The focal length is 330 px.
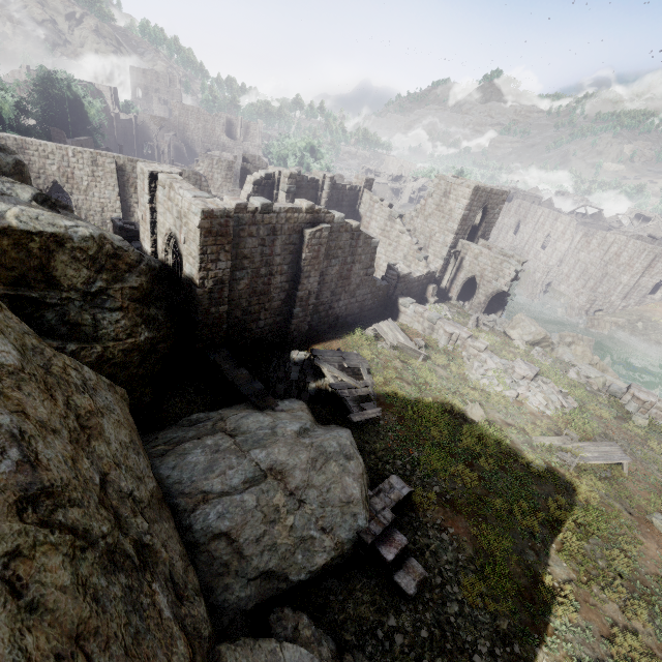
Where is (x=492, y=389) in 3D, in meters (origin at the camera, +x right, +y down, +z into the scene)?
(8.86, 3.20, 18.11)

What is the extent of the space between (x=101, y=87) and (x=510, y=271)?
9144cm

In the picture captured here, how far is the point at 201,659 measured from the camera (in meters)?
5.56

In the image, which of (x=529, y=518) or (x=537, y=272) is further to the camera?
(x=537, y=272)

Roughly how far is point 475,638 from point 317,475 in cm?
537

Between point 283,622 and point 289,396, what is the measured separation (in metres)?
8.25

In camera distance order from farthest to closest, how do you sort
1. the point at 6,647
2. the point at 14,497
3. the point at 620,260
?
the point at 620,260
the point at 14,497
the point at 6,647

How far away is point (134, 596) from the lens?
504 cm

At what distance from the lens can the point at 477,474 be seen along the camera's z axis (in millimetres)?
12711

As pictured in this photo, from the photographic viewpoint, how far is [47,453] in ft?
16.0

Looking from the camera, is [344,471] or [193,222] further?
[193,222]

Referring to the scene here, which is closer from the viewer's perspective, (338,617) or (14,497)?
(14,497)

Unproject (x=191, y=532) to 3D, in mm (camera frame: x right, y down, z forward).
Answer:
(-3338, 4827, 7941)

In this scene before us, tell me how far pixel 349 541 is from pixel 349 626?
1710 millimetres

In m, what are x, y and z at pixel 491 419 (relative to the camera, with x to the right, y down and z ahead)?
(7.71, 4.24, 15.86)

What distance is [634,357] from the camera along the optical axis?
34312mm

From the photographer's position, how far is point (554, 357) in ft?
75.9

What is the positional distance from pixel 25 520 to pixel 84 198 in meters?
33.1

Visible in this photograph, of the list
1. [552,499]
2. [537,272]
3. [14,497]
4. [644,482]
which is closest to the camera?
[14,497]

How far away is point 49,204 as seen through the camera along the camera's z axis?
38.7 ft

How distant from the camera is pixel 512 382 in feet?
60.8

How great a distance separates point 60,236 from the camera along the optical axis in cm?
869

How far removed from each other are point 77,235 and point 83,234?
0.16 m
